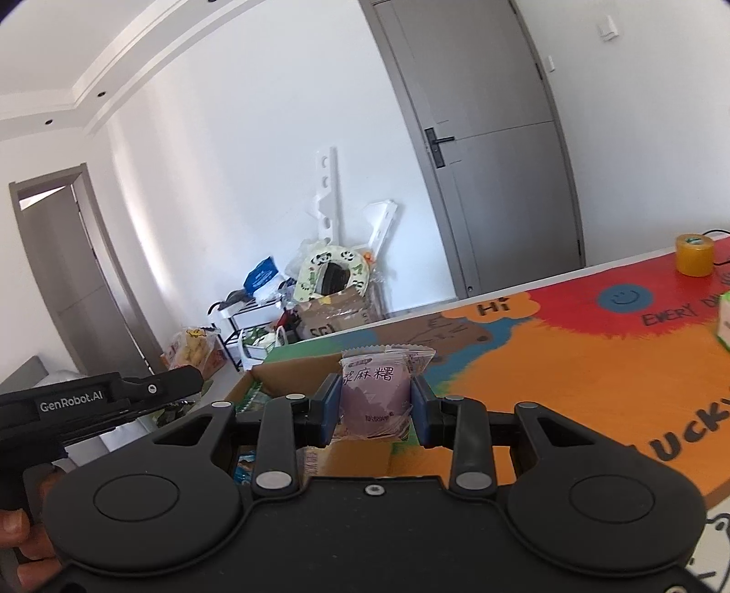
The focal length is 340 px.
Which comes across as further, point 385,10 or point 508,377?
point 385,10

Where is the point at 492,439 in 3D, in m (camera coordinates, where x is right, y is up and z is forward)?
(0.034, -0.040, 0.089)

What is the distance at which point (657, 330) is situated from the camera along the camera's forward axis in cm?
31.8

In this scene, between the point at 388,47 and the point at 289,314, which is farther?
the point at 289,314

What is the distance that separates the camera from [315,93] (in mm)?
1652

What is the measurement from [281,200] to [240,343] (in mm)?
883

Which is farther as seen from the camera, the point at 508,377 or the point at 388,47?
the point at 388,47

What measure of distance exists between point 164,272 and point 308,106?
1.639 m

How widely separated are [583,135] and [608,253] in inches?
23.98

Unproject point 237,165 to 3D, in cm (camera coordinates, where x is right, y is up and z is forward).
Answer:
(-84.3, 83.5, 187.6)

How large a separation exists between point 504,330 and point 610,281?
0.214m

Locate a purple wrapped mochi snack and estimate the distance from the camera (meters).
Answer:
[377,392], 0.128 meters

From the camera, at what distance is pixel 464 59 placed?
4.828 ft

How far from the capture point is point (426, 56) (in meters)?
1.494

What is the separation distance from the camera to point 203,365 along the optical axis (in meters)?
2.317

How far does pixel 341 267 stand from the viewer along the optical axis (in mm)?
1763

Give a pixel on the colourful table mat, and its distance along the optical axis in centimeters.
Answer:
[570,356], 35.4 centimeters

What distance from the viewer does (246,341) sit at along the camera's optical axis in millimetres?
1879

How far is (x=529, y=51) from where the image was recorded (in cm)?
137.5
